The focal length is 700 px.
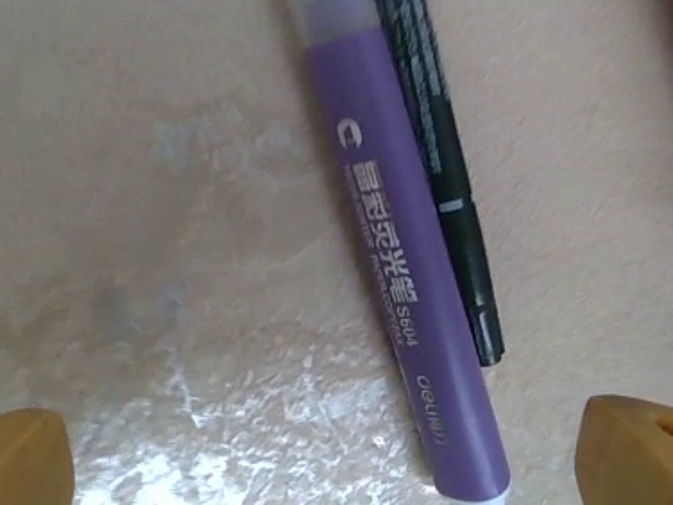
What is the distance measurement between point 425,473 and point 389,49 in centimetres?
8.6

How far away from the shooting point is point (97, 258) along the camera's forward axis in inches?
4.61

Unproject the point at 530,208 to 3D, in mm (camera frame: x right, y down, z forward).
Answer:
(42, -10, 153)

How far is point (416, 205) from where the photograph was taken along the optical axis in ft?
0.414

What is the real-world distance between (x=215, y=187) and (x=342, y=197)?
0.025 m

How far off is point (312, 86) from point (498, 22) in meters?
0.045

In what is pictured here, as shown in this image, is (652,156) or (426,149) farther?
(652,156)

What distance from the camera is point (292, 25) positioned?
12.6 cm

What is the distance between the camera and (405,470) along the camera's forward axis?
0.486ft

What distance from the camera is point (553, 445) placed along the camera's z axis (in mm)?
164

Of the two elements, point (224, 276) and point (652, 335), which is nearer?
point (224, 276)

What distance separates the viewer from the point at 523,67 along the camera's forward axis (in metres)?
0.148

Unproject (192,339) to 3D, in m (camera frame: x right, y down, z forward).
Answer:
(-0.026, 0.015, 0.126)

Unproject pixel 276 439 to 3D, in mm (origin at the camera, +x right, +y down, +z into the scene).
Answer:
(-11, 35, 135)

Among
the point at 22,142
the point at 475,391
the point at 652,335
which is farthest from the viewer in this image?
the point at 652,335

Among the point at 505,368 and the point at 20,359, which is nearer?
the point at 20,359

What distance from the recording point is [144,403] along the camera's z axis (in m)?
0.124

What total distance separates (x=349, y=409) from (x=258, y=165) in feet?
0.168

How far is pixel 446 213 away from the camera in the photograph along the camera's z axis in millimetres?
136

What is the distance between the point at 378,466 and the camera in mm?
145

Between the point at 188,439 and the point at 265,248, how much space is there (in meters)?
0.037

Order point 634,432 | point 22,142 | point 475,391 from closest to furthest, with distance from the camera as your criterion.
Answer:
point 634,432 → point 22,142 → point 475,391

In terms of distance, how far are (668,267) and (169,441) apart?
123 mm
